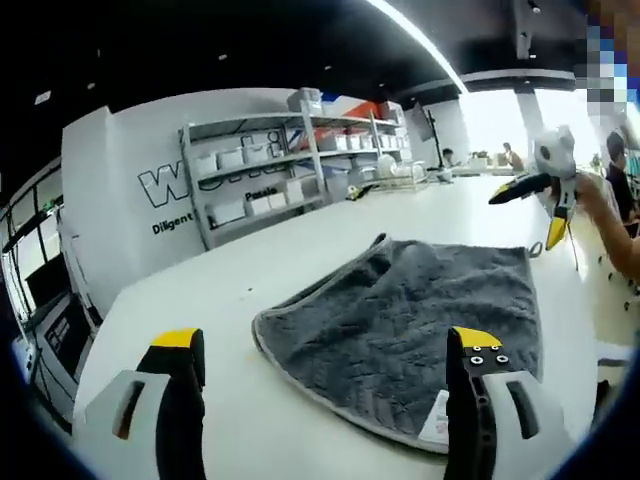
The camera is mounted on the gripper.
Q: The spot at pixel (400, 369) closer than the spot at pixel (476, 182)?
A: Yes.
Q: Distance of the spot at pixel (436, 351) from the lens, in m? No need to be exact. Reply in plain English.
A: Maybe 0.17 meters.
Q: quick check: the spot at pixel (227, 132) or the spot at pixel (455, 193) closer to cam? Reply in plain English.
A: The spot at pixel (455, 193), I think.
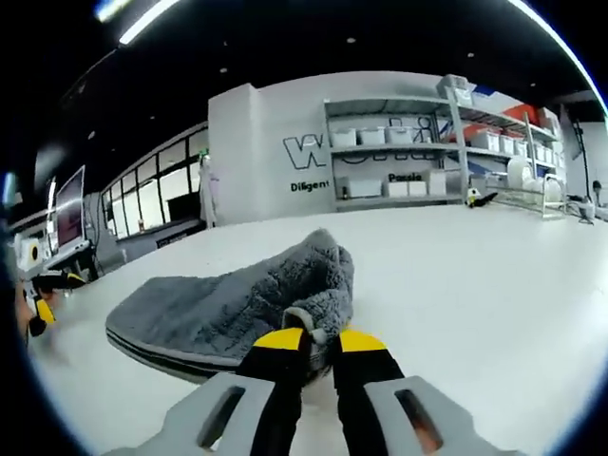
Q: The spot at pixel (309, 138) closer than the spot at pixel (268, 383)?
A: No.
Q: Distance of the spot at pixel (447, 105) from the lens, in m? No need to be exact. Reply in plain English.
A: Maybe 1.60 meters.
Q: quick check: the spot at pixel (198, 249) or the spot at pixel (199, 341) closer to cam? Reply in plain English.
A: The spot at pixel (199, 341), I think.
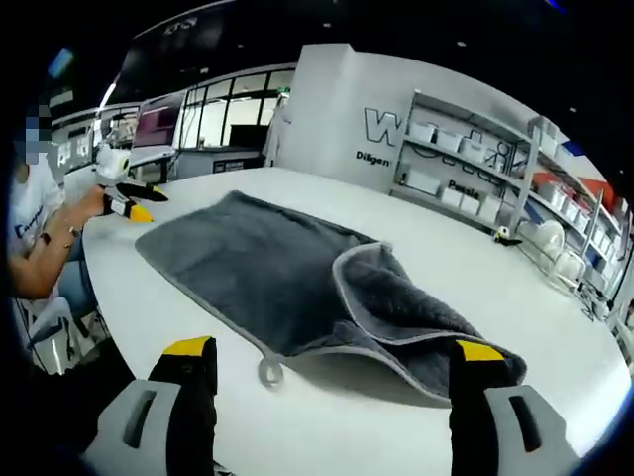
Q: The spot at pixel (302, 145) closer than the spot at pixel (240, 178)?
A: No.
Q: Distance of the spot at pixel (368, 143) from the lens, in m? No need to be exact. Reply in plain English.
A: Maybe 2.49 meters.
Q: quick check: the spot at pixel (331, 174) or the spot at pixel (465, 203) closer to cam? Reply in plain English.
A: The spot at pixel (465, 203), I think.
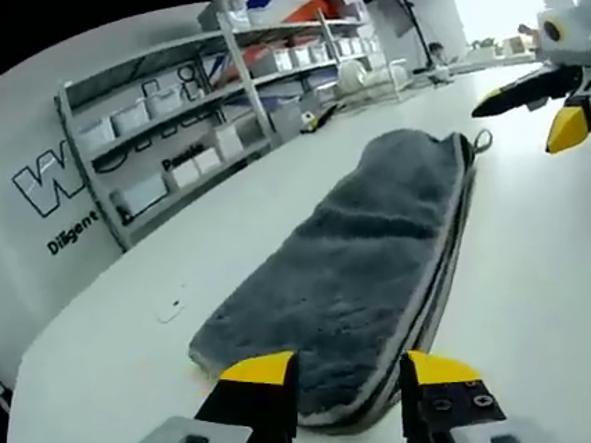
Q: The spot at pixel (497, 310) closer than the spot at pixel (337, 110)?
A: Yes.
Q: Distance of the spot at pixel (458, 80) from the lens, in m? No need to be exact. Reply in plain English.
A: Maybe 1.25 meters.
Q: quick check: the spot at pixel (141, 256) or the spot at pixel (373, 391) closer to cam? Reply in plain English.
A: The spot at pixel (373, 391), I think.
